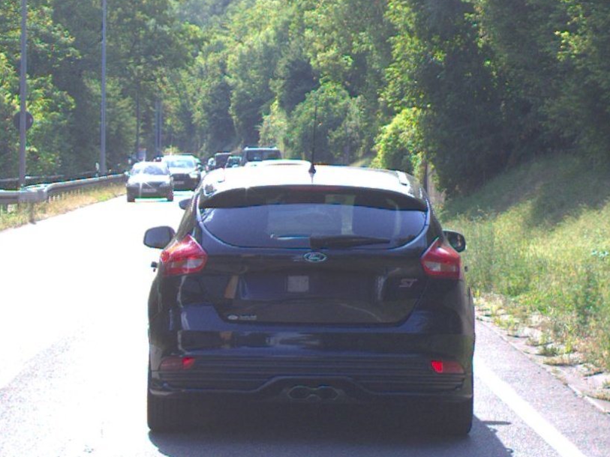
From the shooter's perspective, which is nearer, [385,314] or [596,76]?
[385,314]

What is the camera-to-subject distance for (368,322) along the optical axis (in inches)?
522

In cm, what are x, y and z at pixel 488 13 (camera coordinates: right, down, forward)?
(395, -458, 5519)

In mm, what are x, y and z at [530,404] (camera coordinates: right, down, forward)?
(1379, 1077, 15789)

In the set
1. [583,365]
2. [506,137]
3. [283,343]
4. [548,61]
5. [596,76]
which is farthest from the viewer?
[506,137]

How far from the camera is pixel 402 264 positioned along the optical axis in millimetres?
13197

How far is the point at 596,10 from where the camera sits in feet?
136

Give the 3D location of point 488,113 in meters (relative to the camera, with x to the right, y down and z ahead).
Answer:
(4.05, -2.52, 56.71)

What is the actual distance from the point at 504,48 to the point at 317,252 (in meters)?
43.5

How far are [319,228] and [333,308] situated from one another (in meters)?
0.42

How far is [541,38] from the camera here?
160 feet

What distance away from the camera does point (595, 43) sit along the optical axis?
40.6 m

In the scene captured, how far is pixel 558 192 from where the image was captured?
46.9 meters

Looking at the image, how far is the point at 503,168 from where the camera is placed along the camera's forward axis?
5698 centimetres

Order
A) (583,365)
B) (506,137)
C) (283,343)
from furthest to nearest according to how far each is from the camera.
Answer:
1. (506,137)
2. (583,365)
3. (283,343)

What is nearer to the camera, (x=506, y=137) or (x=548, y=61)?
(x=548, y=61)

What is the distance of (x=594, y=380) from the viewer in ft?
59.3

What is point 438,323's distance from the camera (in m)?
13.3

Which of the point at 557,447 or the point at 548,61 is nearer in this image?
the point at 557,447

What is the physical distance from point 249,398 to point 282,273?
0.73m

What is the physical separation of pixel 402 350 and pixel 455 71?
44.2 metres

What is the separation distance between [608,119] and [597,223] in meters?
9.66

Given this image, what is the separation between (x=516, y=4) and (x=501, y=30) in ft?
23.3
